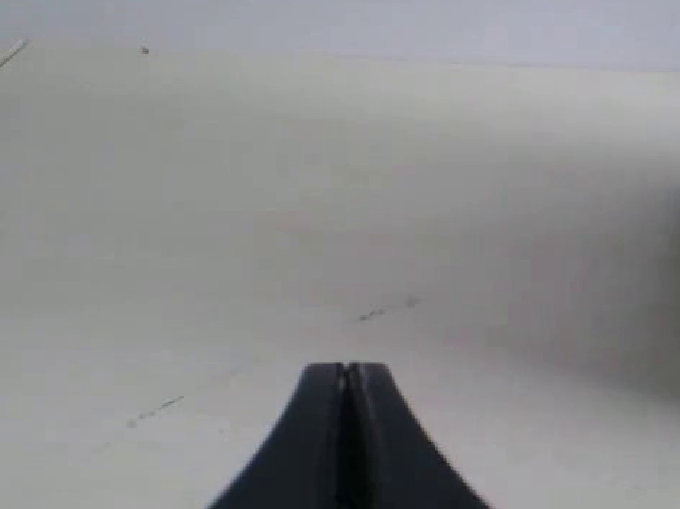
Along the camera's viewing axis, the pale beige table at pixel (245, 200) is 47.5 centimeters out.
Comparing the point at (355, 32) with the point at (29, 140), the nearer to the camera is the point at (29, 140).
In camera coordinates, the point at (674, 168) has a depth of 51.0 centimeters.
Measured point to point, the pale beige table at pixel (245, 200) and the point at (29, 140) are 18.9 centimeters apart.
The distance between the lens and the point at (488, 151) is 53.0 centimeters.
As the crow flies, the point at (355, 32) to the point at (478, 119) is 16.2 centimeters.
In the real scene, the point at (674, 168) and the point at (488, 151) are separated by 13.1 centimeters, point to point.
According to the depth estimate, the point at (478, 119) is 57.0 centimeters from the camera.
